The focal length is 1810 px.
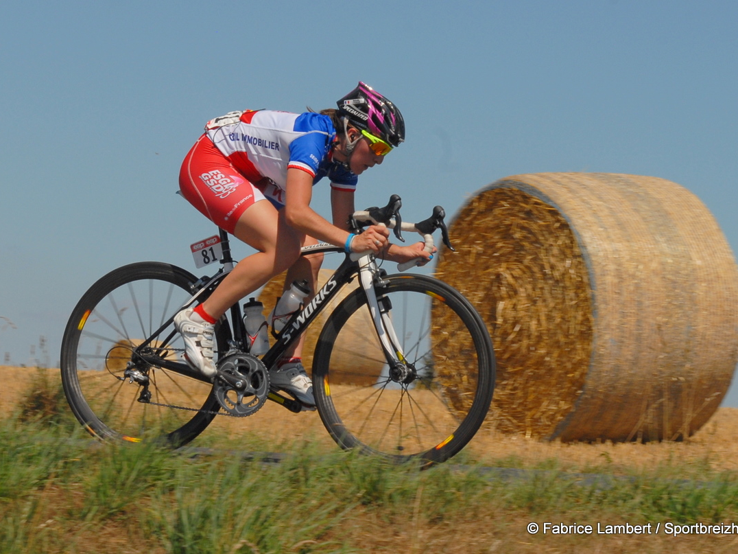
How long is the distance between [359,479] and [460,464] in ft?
4.36

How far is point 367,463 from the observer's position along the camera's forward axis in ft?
24.5

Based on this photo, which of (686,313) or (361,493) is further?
(686,313)

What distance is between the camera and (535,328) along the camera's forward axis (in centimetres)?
1400

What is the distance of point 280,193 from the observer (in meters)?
9.53

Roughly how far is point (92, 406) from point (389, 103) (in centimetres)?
259

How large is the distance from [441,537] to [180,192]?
11.1ft

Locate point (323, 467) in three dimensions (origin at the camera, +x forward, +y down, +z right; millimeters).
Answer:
(7466, 785, -188)

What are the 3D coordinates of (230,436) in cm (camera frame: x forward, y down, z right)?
(1105, 97, -84)

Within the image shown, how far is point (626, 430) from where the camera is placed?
13559 millimetres

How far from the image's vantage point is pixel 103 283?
32.8 feet

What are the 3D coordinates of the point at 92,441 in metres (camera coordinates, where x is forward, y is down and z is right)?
(8.38, 0.76, -1.28)

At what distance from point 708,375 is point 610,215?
1.39 metres

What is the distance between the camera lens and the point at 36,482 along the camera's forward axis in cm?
713

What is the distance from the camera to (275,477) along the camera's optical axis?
7.10 metres

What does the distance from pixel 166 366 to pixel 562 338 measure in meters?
4.63

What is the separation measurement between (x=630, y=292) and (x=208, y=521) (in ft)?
22.7

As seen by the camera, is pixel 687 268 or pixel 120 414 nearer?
pixel 120 414

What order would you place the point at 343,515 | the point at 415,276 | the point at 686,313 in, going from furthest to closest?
the point at 686,313
the point at 415,276
the point at 343,515

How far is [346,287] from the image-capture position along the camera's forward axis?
69.4 ft

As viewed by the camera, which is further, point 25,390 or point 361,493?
point 25,390

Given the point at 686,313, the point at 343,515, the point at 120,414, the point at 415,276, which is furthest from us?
the point at 686,313

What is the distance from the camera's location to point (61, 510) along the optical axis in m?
6.84
